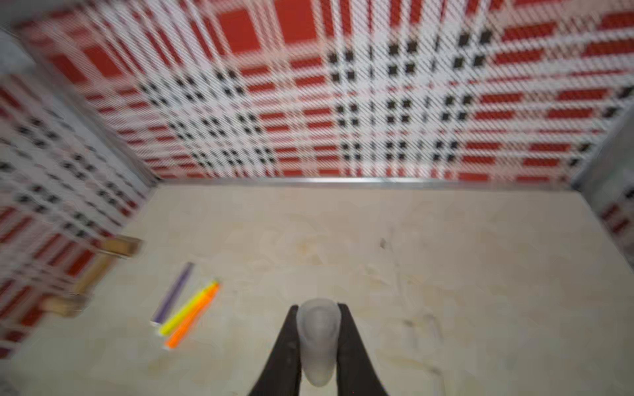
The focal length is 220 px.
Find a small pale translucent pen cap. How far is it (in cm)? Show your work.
Pixel: (317, 342)
Edge pixels: (299, 343), (337, 343)
Span in pixels = 337 - 299 = 38 px
True span: about 1.2 cm
Depth = focal length * true span / span in pixels = 220 * 1.2 / 38 = 6.9 cm
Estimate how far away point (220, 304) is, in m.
0.440
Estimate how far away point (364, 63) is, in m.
0.419
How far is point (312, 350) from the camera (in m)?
0.074
